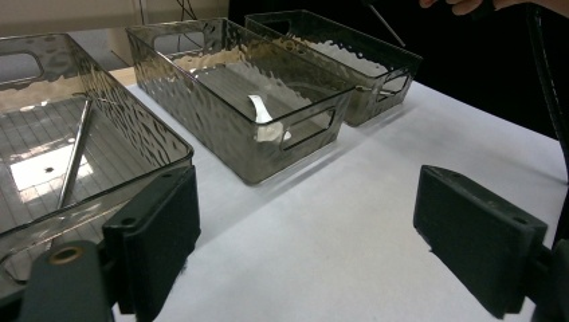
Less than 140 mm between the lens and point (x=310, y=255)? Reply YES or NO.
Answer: NO
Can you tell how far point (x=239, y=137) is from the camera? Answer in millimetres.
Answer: about 271 mm
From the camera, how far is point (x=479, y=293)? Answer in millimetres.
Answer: about 72 mm
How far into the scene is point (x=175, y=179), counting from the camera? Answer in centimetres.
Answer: about 8.8 cm
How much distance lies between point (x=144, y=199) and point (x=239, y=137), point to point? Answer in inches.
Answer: about 7.8 in
